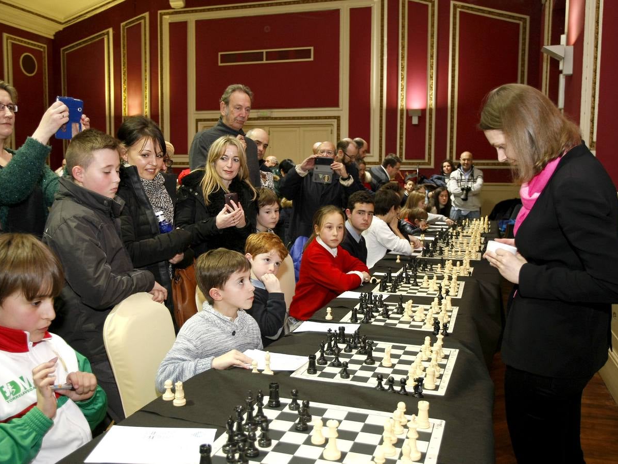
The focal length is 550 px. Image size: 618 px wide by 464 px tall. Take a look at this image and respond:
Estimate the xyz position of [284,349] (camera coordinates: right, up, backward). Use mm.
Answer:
(-91, -426, -2014)

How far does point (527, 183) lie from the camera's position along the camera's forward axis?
169 cm

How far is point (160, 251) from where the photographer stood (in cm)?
262

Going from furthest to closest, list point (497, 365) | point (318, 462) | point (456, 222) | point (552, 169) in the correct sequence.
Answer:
point (456, 222), point (497, 365), point (552, 169), point (318, 462)

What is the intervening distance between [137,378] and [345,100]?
354 inches

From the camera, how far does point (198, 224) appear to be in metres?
2.96

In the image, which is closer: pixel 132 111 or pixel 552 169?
pixel 552 169

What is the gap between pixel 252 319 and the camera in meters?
2.22

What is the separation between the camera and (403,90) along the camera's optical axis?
389 inches

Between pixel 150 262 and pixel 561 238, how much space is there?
179 cm

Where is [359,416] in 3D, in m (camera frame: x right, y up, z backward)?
(0.13, -0.48, -1.44)

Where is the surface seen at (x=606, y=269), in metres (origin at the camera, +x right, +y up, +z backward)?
(0.81, -0.10, -1.50)

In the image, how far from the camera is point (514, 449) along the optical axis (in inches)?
68.5

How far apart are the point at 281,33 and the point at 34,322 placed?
977cm

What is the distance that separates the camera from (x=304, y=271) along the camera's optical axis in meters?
3.31

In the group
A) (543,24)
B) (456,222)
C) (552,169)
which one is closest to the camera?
(552,169)

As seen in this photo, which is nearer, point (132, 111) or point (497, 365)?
point (497, 365)

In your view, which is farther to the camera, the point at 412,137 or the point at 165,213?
the point at 412,137

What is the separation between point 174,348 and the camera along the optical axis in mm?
1861

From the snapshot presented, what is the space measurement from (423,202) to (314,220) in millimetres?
3127

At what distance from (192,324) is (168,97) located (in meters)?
10.0

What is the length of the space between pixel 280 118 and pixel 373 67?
2.00 meters

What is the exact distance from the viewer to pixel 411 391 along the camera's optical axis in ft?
5.30
